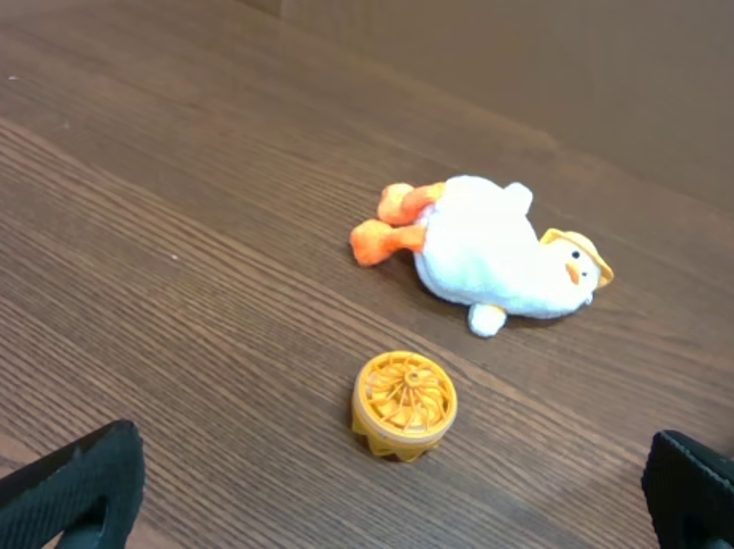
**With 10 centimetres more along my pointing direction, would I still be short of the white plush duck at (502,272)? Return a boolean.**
True

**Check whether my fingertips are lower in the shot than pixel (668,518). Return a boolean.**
False

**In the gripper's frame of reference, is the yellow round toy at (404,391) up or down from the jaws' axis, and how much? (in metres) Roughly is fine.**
down by 0.09

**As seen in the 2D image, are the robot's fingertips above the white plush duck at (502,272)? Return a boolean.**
False

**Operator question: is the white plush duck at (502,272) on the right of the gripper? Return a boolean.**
True

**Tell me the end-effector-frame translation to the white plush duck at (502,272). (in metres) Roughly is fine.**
right by 0.06; down by 0.07; forward by 0.21

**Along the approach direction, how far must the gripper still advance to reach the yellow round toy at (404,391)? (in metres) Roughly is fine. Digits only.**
0.13

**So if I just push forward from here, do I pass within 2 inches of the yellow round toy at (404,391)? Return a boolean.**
False

